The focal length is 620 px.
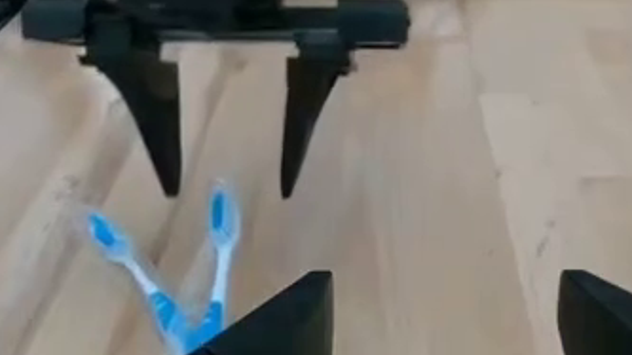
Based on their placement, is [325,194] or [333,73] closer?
[333,73]

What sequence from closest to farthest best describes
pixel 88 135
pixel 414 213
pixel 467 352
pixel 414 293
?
pixel 467 352 → pixel 414 293 → pixel 414 213 → pixel 88 135

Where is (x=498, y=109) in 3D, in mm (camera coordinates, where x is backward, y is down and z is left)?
(-408, -47, -125)

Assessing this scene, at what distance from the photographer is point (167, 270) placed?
325 mm

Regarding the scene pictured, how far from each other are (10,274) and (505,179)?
27.4 centimetres

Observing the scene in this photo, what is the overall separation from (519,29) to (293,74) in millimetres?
283

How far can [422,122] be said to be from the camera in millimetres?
405

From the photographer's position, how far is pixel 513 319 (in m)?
0.274

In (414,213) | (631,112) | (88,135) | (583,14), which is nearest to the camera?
(414,213)

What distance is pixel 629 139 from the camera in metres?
0.366

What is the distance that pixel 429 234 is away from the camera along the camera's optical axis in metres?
0.324

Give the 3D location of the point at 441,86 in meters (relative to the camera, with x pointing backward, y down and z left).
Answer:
(-0.440, -0.066, -0.092)

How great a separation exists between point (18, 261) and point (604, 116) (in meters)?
0.362

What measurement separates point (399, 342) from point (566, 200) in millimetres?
134

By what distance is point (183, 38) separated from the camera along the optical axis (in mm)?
322

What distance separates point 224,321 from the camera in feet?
0.966

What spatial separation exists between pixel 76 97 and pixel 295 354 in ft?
1.462

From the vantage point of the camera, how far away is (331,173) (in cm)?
37.4

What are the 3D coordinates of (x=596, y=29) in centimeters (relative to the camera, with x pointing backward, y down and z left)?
(-48.3, -12.2, -23.2)

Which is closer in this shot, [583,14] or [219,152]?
[219,152]

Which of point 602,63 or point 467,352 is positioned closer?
point 467,352

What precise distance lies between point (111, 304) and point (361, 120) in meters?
0.195

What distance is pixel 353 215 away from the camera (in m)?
0.343
